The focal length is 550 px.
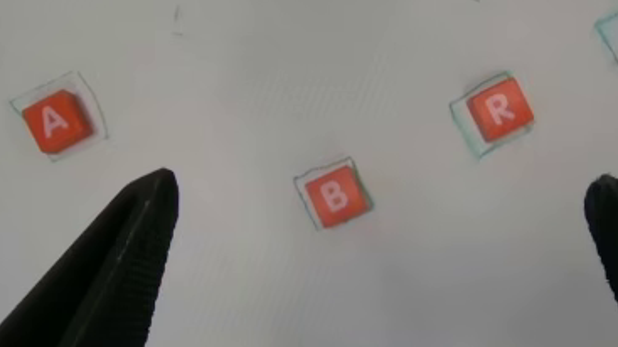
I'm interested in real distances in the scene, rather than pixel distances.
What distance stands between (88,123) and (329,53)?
0.527 ft

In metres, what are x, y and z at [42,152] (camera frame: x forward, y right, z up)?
(0.344, -0.164, 0.012)

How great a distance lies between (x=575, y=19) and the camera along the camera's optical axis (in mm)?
344

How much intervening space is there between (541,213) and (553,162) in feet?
0.108

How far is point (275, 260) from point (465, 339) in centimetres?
13.0

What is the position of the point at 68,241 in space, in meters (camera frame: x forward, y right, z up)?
(0.353, -0.154, -0.044)

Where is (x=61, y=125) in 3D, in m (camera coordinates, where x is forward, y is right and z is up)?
(0.343, -0.151, 0.029)

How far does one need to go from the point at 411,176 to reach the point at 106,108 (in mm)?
200

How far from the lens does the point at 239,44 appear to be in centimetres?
35.6

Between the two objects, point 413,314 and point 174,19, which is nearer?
point 413,314

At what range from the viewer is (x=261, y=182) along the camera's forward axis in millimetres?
348

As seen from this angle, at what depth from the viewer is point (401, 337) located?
13.18 inches

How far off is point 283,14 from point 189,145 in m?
0.103

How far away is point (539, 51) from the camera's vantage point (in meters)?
0.343

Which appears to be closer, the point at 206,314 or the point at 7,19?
the point at 206,314

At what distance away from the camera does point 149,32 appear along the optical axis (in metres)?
0.360

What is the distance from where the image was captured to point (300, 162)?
0.347 metres

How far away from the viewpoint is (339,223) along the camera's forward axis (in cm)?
34.2

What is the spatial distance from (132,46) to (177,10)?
37 millimetres

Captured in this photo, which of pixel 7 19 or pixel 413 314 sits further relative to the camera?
pixel 7 19

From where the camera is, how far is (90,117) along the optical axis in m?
0.358
